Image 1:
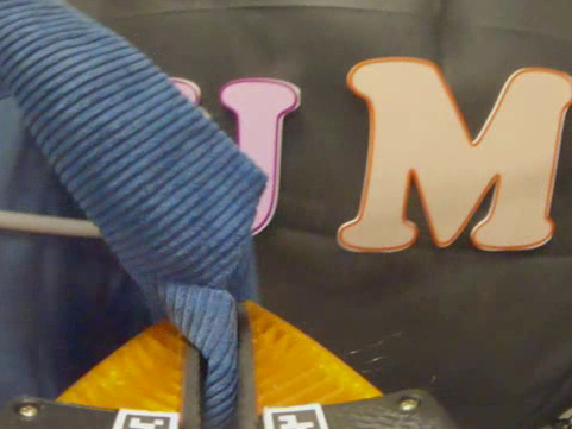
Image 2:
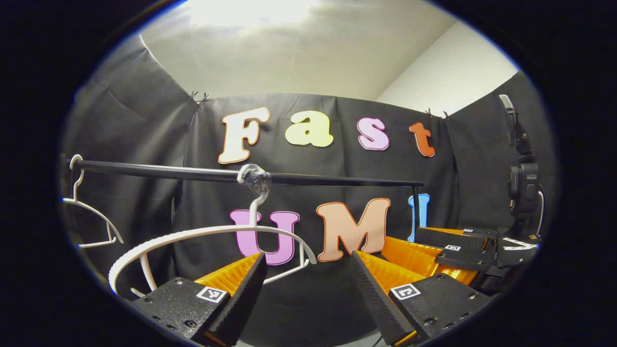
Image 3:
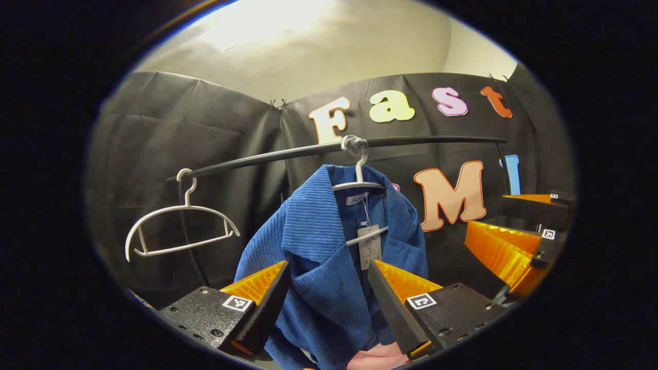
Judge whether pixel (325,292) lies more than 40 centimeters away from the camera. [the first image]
yes
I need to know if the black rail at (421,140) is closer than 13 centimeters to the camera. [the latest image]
no
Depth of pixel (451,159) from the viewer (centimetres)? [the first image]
Close to 48.9 centimeters.
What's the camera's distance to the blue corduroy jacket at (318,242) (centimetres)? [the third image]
Depth: 16.0 centimeters.
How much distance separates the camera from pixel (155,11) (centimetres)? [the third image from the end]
Estimated at 53.1 centimeters.
